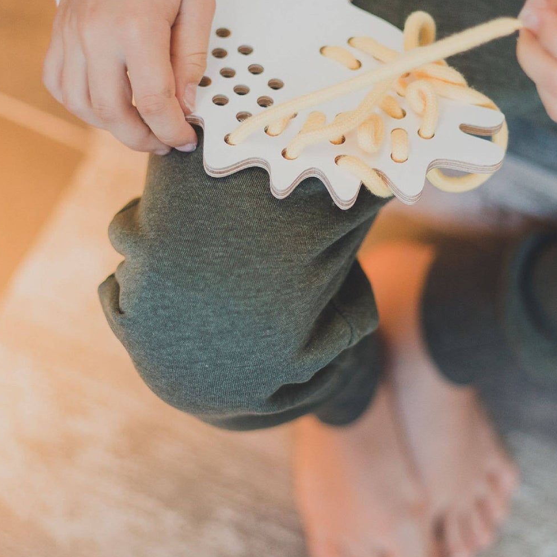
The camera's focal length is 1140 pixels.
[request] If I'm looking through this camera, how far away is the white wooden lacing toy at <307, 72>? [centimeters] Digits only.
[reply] 50.2
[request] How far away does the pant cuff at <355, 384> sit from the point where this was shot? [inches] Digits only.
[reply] 24.7
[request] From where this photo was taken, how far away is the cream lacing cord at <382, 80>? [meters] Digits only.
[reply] 0.471
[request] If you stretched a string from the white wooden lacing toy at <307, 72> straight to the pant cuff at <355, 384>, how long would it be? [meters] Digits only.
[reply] 0.202
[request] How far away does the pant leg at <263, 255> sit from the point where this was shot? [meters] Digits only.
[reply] 0.484
